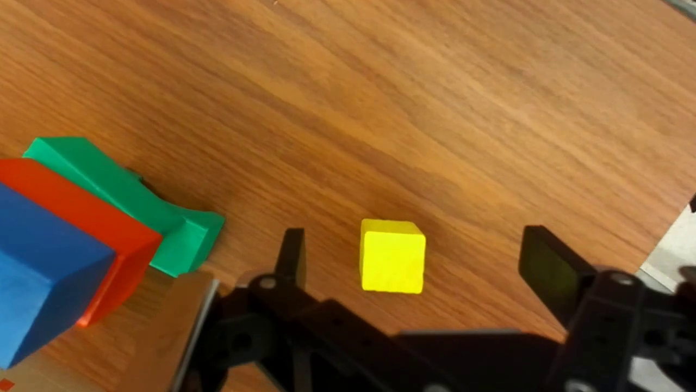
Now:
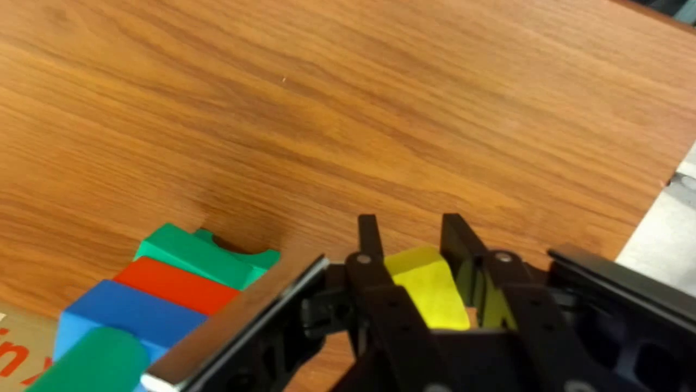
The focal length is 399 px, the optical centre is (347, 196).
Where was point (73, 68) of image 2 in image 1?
out of view
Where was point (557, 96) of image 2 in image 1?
[579, 83]
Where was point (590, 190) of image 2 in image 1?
[602, 201]
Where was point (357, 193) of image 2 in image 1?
[335, 157]
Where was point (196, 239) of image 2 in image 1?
[117, 165]
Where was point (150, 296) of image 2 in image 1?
[18, 193]
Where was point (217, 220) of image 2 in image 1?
[152, 161]
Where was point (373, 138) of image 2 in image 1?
[367, 93]
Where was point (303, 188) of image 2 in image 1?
[270, 139]
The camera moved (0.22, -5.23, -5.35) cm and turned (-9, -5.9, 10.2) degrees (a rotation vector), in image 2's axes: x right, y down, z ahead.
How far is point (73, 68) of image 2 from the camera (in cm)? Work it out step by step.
Same point in image 1: out of view, so can't triangulate
Estimated depth ≈ 24.9 cm
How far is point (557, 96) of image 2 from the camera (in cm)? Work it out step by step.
Same point in image 1: (579, 83)
Lens distortion: small
Corrected for the turn = (579, 83) rotated by (9, 5.9, -10.2) degrees = (623, -49)
Parallax in y = -49 − 96 = -145 px
Pixels from centre = -49 − 196 = -245 px
Depth = (focal length × move down − pixels from centre × move ahead) ÷ parallax = (399 × (-5.23) − (-245) × (-5.35)) ÷ (-145) = (-2086.77 − 1310.75) ÷ (-145) = -3397.52 ÷ (-145) = 23.4 cm
